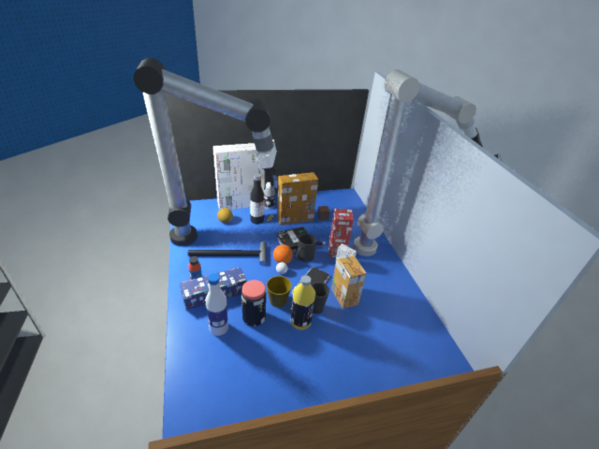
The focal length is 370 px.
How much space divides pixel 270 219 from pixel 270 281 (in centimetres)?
44.7

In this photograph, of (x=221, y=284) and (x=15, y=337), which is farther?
(x=15, y=337)

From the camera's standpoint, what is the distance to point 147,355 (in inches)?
76.44

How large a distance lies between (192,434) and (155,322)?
141.9cm

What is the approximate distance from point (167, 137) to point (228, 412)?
0.85 meters

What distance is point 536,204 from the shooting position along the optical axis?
2.781 ft

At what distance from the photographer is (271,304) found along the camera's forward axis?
4.112ft

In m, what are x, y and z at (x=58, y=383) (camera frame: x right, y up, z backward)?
(-1.180, -0.781, -1.791)

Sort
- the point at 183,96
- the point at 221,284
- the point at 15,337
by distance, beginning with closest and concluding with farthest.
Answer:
1. the point at 183,96
2. the point at 221,284
3. the point at 15,337

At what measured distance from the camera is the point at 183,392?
39.39 inches

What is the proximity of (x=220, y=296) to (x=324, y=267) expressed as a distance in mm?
486

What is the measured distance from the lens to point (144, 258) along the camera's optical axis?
2.50 meters

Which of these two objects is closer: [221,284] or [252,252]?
[221,284]

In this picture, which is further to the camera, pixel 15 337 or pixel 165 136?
pixel 15 337

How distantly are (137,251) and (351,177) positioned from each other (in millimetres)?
1599

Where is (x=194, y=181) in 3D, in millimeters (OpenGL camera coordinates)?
(-499, 206, -1735)

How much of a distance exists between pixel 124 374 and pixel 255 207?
1.13 metres

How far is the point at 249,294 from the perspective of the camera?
110.2 cm

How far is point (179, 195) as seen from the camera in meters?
1.34

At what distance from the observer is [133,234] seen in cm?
269.3

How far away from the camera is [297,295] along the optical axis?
1108 mm

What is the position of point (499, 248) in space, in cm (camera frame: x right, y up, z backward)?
(53.1, -6.3, -97.1)

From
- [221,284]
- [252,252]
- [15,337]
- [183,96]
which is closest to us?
[183,96]
